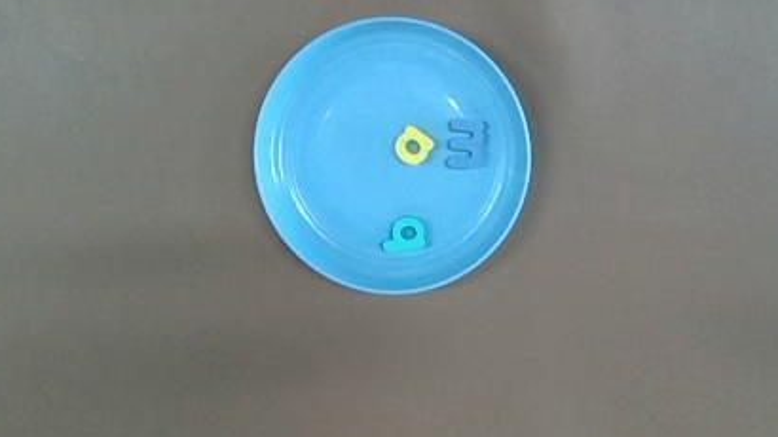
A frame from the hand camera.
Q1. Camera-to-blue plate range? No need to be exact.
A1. ~54 centimeters

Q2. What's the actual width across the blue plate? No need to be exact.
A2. ~20 centimeters

